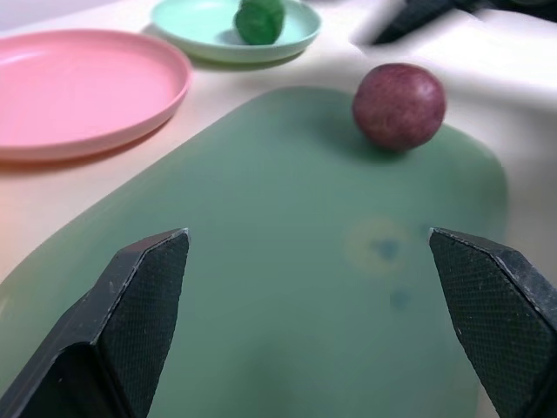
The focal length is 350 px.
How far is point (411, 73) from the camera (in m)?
0.22
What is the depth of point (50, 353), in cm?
5.4
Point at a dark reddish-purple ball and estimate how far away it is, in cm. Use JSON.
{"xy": [399, 106], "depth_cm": 21.8}
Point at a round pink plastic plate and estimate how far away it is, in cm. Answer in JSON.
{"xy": [126, 97], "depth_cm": 29.1}
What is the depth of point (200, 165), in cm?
23.5
